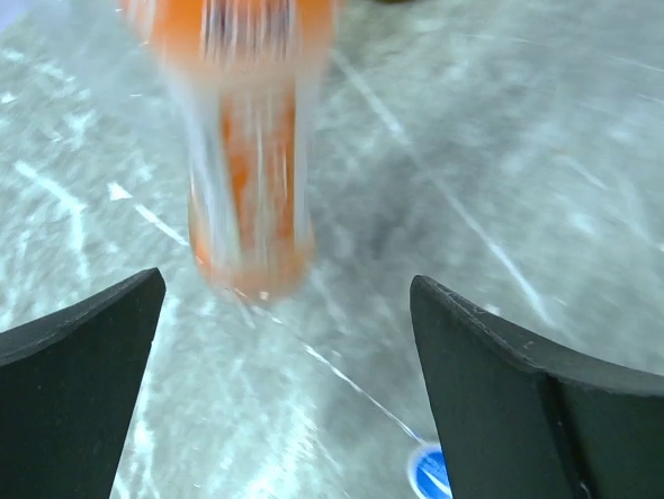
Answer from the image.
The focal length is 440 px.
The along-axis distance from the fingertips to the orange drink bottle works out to 1.2 inches.
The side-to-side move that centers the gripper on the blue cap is 2.8 inches to the right.
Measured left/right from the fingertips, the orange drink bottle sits 0.4 inches to the left.
